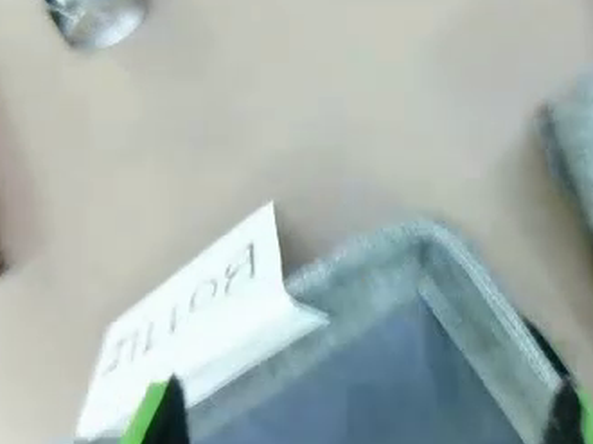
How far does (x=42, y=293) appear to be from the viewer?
0.336m

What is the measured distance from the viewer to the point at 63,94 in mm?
342

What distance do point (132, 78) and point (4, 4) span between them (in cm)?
9.7

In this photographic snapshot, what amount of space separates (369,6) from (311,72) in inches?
1.80

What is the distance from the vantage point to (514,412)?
0.307 meters

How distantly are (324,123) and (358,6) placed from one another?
2.51 inches

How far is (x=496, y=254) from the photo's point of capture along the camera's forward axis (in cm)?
30.5

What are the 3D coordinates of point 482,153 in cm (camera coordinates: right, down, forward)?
(9.1, -3.4, 30.9)

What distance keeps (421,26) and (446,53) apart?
1.9 cm

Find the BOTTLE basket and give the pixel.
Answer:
(462, 290)

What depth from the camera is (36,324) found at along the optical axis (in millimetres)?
335

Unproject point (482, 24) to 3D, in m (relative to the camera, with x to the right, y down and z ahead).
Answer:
(0.094, -0.101, 0.311)

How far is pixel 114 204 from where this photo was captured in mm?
337

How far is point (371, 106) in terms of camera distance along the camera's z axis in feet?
1.044

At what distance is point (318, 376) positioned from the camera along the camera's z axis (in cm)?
31.9
